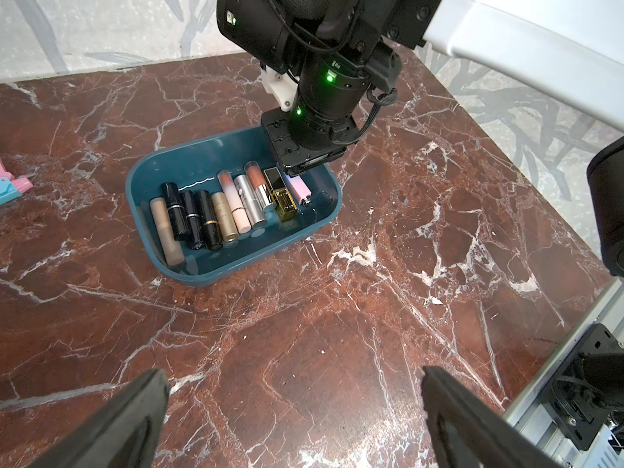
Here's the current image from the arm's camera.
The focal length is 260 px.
I wonder if the point at <438, 260> is further away from the camera than the point at <424, 184>.
a) Yes b) No
Answer: b) No
What's the camera's distance to the point at <398, 389>?
a) 153.7 centimetres b) 33.9 centimetres c) 56.1 centimetres d) 92.8 centimetres
Answer: b) 33.9 centimetres
How far is the point at <525, 273> from me, looking through this camera?
a) 15.6 centimetres b) 27.6 centimetres c) 48.8 centimetres d) 86.3 centimetres
Answer: c) 48.8 centimetres
What is the depth value of the point at <556, 391>?
a) 25.1 centimetres b) 38.7 centimetres
Answer: b) 38.7 centimetres
Tell me if the point at <105, 179> is beyond 20 centimetres from the camera.
a) No b) Yes
Answer: b) Yes
Estimate the camera's range to the point at <98, 43>.
a) 23.6 centimetres b) 40.7 centimetres c) 121.0 centimetres d) 70.1 centimetres
Answer: b) 40.7 centimetres
I'd like to know the distance between the point at <105, 179> and the point at <556, 391>.
a) 31.1 centimetres b) 67.6 centimetres
Answer: b) 67.6 centimetres
